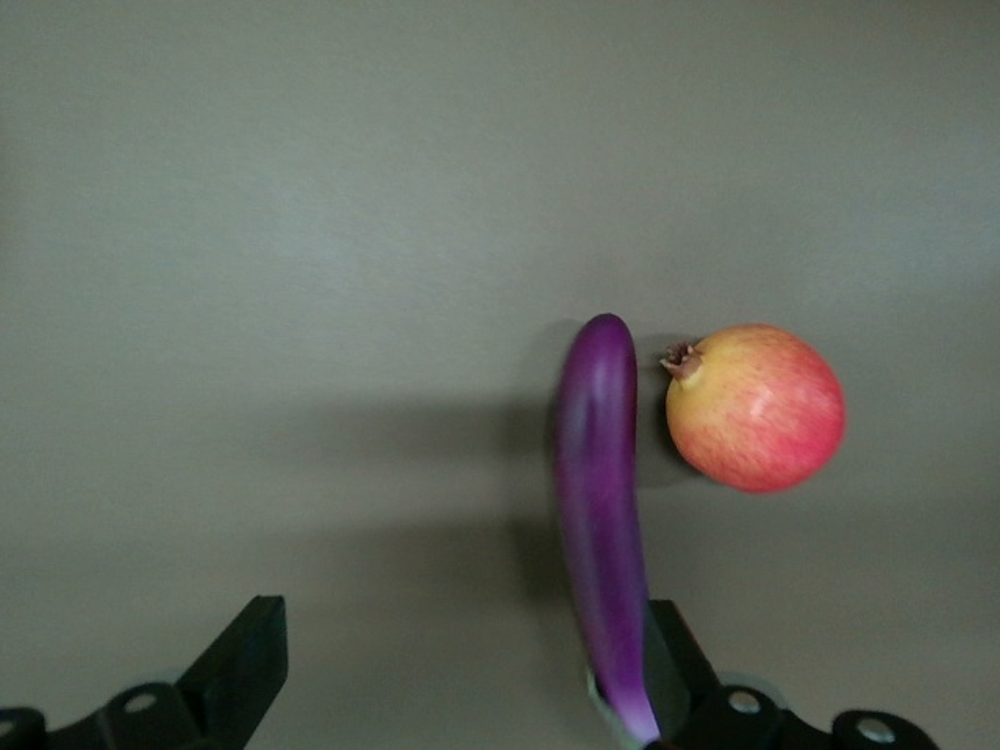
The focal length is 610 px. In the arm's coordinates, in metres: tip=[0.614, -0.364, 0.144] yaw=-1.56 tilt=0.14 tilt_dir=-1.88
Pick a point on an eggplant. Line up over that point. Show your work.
Eggplant: pixel (600, 502)
Going straight down, the gripper lands at: (445, 466)
Gap right in the picture ≈ 0.073 m
Gap up in the picture ≈ -0.013 m
Picture right, in the arm's axes = (cos(yaw), sin(yaw)) = (cos(-1.56), sin(-1.56)) = (0.011, -1.000)
Picture up, in the arm's axes = (-sin(yaw), cos(yaw)) = (1.000, 0.011)
Move = gap right · picture right + gap up · picture up = 0.073 · (0.011, -1.000) + (-0.013) · (1.000, 0.011) = (-0.012, -0.073) m
Target = tip + move = (0.614, -0.364) + (-0.012, -0.073) = (0.602, -0.437) m
Distance to move = √((-0.012)² + (-0.073)²) = 0.074 m
Lined up to begin with (within 0.02 m)? 0.074 ≥ 0.02, so no
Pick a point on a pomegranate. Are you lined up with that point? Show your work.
Pomegranate: pixel (755, 407)
Going straight down, the gripper lands at: (445, 466)
Gap right in the picture ≈ 0.130 m
Gap up in the picture ≈ 0.037 m
Picture right, in the arm's axes = (cos(yaw), sin(yaw)) = (cos(-1.56), sin(-1.56)) = (0.011, -1.000)
Picture up, in the arm's axes = (-sin(yaw), cos(yaw)) = (1.000, 0.011)
Move = gap right · picture right + gap up · picture up = 0.130 · (0.011, -1.000) + 0.037 · (1.000, 0.011) = (0.038, -0.130) m
Target = tip + move = (0.614, -0.364) + (0.038, -0.130) = (0.652, -0.494) m
Distance to move = √(0.038² + (-0.130)²) = 0.135 m
Lined up (within 0.02 m)? 0.135 ≥ 0.02, so no
